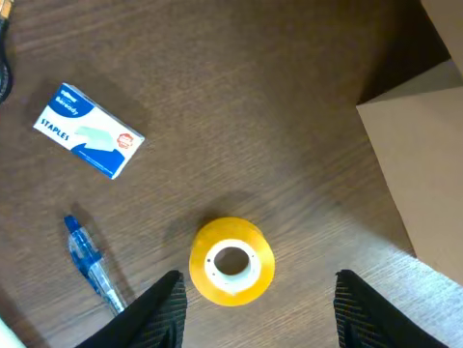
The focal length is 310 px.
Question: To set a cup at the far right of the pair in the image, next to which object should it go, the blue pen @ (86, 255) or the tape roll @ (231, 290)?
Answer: the tape roll

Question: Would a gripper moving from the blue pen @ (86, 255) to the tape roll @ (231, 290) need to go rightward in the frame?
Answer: yes

